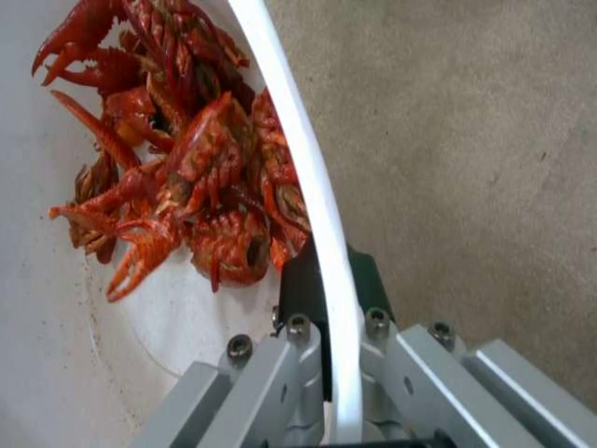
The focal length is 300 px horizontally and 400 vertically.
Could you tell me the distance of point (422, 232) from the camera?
696 millimetres

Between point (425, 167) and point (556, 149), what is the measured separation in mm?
236

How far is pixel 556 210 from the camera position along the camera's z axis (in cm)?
59.6

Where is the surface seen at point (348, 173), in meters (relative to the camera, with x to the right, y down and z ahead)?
(0.125, -0.092, 0.730)

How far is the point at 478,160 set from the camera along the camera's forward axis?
628 millimetres

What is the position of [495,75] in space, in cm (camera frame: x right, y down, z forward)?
(39.1, -21.9, 58.9)

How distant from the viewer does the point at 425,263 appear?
0.706 metres

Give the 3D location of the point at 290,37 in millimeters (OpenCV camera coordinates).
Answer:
(-14, -329, 708)

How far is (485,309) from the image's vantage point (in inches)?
26.58

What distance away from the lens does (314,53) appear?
2.293 feet

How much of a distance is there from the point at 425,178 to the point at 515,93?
20.3 centimetres

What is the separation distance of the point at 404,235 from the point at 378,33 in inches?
13.48

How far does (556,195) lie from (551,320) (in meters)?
0.203

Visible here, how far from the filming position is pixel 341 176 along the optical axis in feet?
2.424

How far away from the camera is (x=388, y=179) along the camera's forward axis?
0.700 m

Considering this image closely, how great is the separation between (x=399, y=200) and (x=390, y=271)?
133mm

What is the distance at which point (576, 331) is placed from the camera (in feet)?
2.015

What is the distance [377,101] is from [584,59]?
0.358 metres
